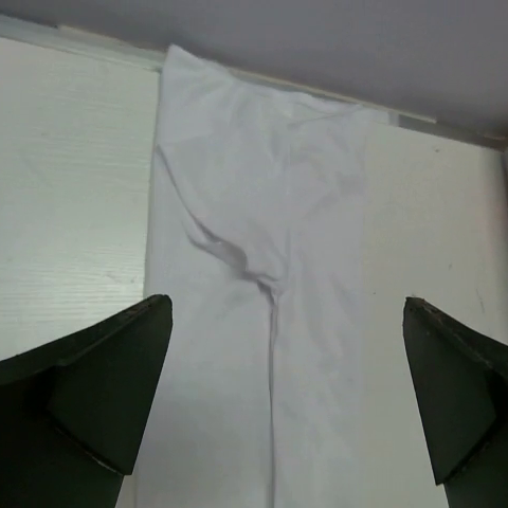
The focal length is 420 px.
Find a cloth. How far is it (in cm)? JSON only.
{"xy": [257, 189], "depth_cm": 40.7}
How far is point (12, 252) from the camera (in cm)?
31.0
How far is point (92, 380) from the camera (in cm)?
9.5
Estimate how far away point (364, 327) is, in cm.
43.2
